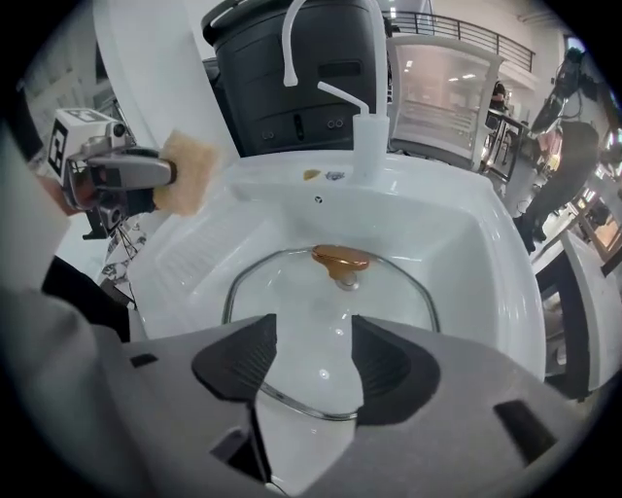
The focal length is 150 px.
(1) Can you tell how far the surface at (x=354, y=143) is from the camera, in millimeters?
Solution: 206 millimeters
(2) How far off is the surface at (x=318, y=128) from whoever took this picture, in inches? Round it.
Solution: 15 inches
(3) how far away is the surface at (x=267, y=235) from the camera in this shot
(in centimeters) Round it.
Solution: 33 centimeters
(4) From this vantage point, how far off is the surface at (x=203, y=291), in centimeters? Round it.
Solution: 20 centimeters
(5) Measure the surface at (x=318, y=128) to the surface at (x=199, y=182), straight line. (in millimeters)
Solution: 426 millimeters
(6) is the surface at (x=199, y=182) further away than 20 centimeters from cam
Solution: No
